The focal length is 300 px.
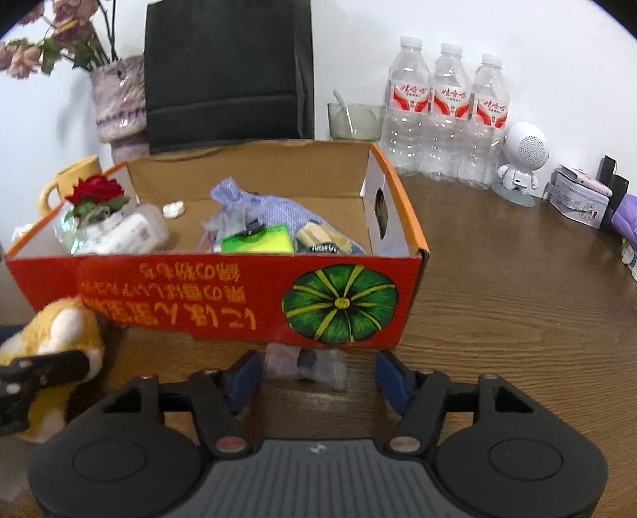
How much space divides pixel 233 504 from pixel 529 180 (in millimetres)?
530

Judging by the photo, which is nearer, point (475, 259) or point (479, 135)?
point (475, 259)

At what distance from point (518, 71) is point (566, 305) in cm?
39.1

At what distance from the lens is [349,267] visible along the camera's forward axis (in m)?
0.133

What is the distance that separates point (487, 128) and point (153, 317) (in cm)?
46.8

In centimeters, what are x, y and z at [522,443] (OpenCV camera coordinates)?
(4.5, 3.5, 4.7)

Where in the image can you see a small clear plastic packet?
[307,365]

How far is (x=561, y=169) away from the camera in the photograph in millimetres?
366

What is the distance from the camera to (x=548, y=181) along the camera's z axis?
1.334 feet

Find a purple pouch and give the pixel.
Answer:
(255,211)

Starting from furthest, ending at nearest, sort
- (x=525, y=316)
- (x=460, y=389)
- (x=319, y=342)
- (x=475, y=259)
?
(x=475, y=259) > (x=525, y=316) > (x=319, y=342) > (x=460, y=389)

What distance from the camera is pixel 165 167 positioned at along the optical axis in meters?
0.320

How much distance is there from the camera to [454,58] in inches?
11.84

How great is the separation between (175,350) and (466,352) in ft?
0.619

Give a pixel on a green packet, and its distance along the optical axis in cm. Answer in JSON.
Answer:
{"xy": [259, 241], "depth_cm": 18.9}

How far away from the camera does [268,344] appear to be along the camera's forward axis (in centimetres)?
17.5

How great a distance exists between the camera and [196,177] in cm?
33.0

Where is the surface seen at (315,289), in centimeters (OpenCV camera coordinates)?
(-0.2, 0.1, 14.4)

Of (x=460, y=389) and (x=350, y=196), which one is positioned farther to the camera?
(x=350, y=196)

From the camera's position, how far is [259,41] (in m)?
0.272
